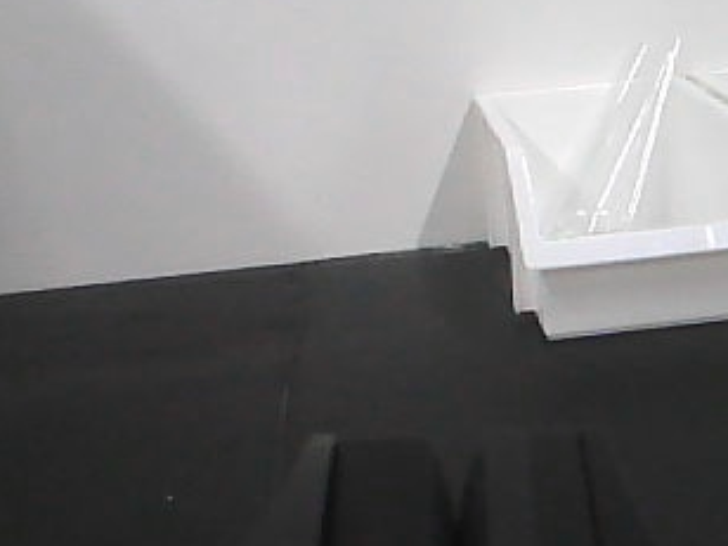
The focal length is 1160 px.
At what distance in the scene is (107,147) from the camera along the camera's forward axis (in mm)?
856

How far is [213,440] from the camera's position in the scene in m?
0.614

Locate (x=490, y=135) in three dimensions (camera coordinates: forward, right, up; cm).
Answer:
(76.3, 8.3, 9.1)

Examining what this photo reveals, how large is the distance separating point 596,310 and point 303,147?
28.1 cm

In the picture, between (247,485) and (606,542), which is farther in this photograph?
(247,485)

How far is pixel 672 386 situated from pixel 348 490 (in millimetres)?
531

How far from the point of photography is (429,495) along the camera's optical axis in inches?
4.13

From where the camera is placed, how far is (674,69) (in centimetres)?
84.3

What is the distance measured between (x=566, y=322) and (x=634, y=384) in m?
0.075

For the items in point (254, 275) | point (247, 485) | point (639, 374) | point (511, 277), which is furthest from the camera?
point (254, 275)

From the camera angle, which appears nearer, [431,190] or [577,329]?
[577,329]

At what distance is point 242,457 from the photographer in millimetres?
593

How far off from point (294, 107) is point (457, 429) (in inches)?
13.38

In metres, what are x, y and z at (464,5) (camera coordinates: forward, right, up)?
(0.828, 0.072, 0.192)

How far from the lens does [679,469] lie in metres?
0.529

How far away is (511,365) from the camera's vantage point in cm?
65.9

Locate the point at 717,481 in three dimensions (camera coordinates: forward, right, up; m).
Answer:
(0.515, 0.157, -0.093)

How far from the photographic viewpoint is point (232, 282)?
85.2 centimetres

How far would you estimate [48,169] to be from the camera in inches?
33.87

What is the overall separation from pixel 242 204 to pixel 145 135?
0.085 metres

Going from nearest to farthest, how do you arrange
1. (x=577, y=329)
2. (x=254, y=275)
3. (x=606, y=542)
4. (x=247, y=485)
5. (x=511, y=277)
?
(x=606, y=542) < (x=247, y=485) < (x=577, y=329) < (x=511, y=277) < (x=254, y=275)

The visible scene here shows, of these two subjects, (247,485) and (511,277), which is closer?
(247,485)

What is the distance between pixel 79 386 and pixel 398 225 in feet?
0.917
